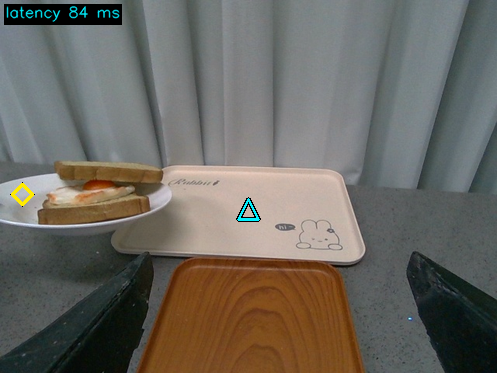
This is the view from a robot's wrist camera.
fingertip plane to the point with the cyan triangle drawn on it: 0.381 m
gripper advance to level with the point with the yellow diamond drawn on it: 0.280 m
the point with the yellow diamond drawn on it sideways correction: 0.316 m to the left
